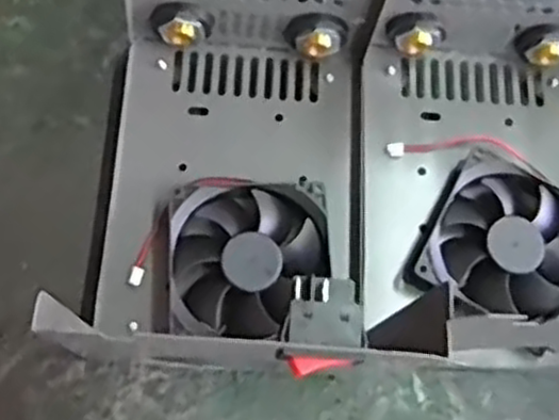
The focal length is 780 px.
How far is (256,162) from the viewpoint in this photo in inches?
19.38

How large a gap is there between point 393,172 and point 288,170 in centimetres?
6.7

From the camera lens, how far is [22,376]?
17.89 inches

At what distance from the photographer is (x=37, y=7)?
20.44 inches

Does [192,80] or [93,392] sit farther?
[192,80]

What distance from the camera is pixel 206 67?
505 mm

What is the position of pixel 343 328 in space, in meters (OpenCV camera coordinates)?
(0.023, 0.043, 0.296)

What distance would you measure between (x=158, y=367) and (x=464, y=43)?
0.286m

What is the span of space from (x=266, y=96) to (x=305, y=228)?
99 millimetres

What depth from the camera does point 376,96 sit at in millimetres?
507

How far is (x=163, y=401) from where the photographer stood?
0.457 metres

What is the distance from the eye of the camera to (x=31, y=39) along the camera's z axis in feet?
1.682

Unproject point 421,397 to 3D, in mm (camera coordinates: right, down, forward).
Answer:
(83, 109, 478)

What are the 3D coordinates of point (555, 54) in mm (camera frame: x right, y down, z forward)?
(175, -100, 499)

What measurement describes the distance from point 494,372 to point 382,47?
0.215 meters

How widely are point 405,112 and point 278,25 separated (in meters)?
0.100

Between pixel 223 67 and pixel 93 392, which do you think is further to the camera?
pixel 223 67

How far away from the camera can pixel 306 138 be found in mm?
498

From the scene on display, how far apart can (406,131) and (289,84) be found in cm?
8.1

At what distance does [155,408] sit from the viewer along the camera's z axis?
1.494 feet
